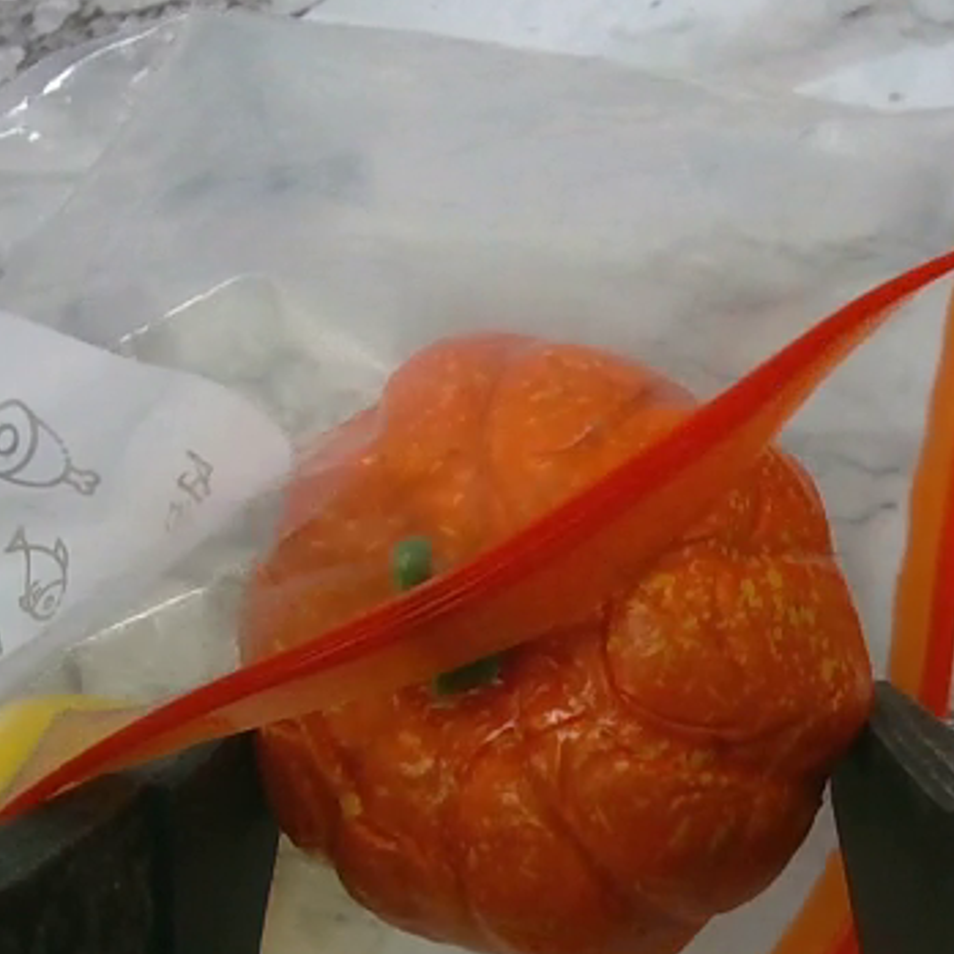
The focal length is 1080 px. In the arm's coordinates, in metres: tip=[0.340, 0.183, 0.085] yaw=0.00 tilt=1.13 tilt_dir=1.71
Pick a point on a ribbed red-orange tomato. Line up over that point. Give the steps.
Ribbed red-orange tomato: pixel (583, 731)
Where the gripper would land: (562, 700)
Gap right in the picture ≈ 0.013 m
Gap up in the picture ≈ -0.007 m
Picture right, in the arm's axes = (cos(yaw), sin(yaw)) = (cos(0.00), sin(0.00)) = (1.000, 0.000)
Picture up, in the arm's axes = (-sin(yaw), cos(yaw)) = (0.000, 1.000)
Move = gap right × picture right + gap up × picture up = 0.013 × (1.000, 0.000) + (-0.007) × (0.000, 1.000) = (0.013, -0.007) m
Goal = tip + move = (0.340, 0.183) + (0.013, -0.007) = (0.353, 0.176) m
Length of the move = √(0.013² + (-0.007)²) = 0.015 m
Lined up before moving (within 0.02 m)? 0.015 < 0.02, so yes
